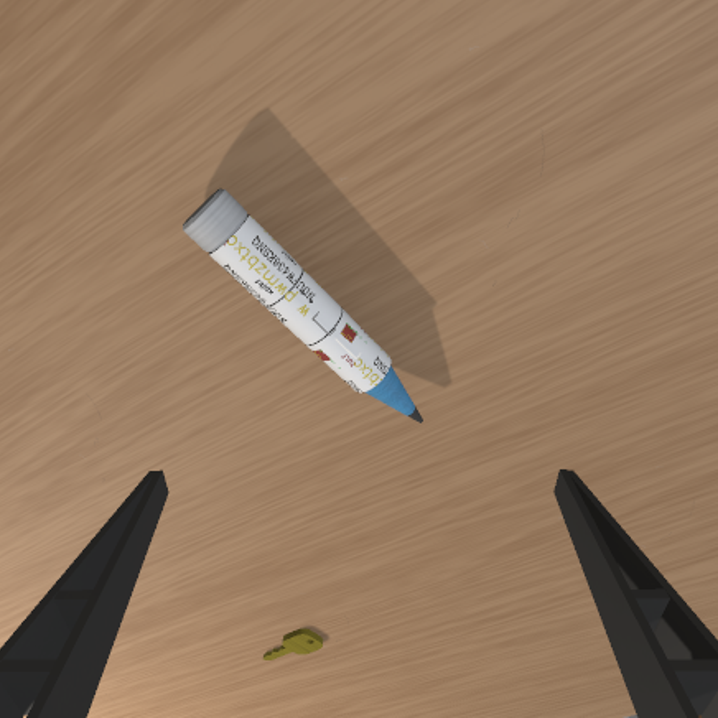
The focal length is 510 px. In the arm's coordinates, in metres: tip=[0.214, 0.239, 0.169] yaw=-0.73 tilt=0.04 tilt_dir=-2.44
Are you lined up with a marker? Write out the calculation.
Marker: pixel (295, 298)
Going straight down, the gripper lands at: (361, 309)
Offset right in the image: about -0.019 m
Offset up in the image: about 0.012 m
Image right, in the arm's axes = (cos(yaw), sin(yaw)) = (cos(-0.73), sin(-0.73)) = (0.745, -0.667)
Image up, in the arm's axes = (-sin(yaw), cos(yaw)) = (0.667, 0.745)
Move = offset right * image right + offset up * image up = -0.019 * (0.745, -0.667) + 0.012 * (0.667, 0.745) = (-0.006, 0.022) m
Target = tip + move = (0.214, 0.239) + (-0.006, 0.022) = (0.208, 0.261) m
Distance to move = sqrt((-0.006)^2 + 0.022^2) = 0.023 m
Lined up (within 0.02 m)? 0.023 >= 0.02, so no
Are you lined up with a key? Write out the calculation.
Key: pixel (297, 644)
Going straight down, the gripper lands at: (361, 309)
Offset right in the image: about -0.034 m
Offset up in the image: about -0.213 m
Image right, in the arm's axes = (cos(yaw), sin(yaw)) = (cos(-0.73), sin(-0.73)) = (0.745, -0.667)
Image up, in the arm's axes = (-sin(yaw), cos(yaw)) = (0.667, 0.745)
Move = offset right * image right + offset up * image up = -0.034 * (0.745, -0.667) + (-0.213) * (0.667, 0.745) = (-0.167, -0.136) m
Target = tip + move = (0.214, 0.239) + (-0.167, -0.136) = (0.047, 0.103) m
Distance to move = sqrt((-0.167)^2 + (-0.136)^2) = 0.215 m
Lined up (within 0.02 m)? 0.215 >= 0.02, so no
